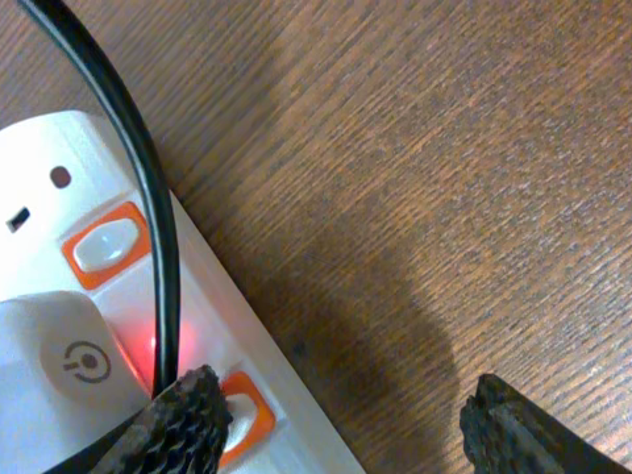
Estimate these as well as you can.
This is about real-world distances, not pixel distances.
the spot at (212,223) to the spot at (187,20) dist: 67 mm
the spot at (504,186) to the spot at (339,300) dist: 54 mm
depth offset the spot at (212,223) relative to the spot at (504,186): 28 mm
the spot at (115,325) distance from viewpoint: 111 mm
viewer distance to the spot at (187,20): 141 mm
the spot at (378,260) camera depth: 116 mm
lens-to-spot at (200,202) distance: 135 mm
the spot at (339,300) depth: 119 mm
